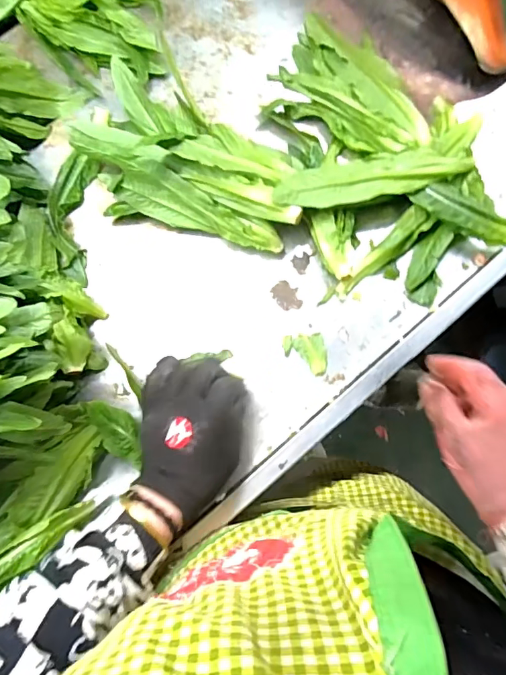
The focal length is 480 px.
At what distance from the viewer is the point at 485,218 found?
48.6 cm

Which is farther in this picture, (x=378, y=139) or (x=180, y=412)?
(x=378, y=139)

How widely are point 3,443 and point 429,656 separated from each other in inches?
13.15

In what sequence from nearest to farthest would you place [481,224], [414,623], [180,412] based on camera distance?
[414,623], [180,412], [481,224]

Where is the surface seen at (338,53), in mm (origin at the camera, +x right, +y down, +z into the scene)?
(97, -324, 544)

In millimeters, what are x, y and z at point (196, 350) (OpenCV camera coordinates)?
(-61, 14, 512)

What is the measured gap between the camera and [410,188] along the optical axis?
0.493 meters

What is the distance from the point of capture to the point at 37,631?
12.61 inches

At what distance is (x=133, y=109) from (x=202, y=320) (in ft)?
0.776

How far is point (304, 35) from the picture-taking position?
21.71 inches

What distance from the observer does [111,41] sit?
54.5cm

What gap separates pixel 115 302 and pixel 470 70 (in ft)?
1.553

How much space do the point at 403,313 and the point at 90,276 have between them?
13.38 inches

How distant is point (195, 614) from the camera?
22.6 centimetres

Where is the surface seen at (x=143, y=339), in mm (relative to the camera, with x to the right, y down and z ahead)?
(-118, 3, 516)

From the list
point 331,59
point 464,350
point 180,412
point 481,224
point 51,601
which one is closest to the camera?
point 51,601

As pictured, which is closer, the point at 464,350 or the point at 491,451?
the point at 491,451

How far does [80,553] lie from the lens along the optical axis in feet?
1.174

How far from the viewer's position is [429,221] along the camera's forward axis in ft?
1.647

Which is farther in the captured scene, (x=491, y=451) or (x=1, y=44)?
(x=1, y=44)

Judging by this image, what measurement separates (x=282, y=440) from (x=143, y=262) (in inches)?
9.67

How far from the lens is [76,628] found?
32.7cm

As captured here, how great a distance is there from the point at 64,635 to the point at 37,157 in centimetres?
48.0
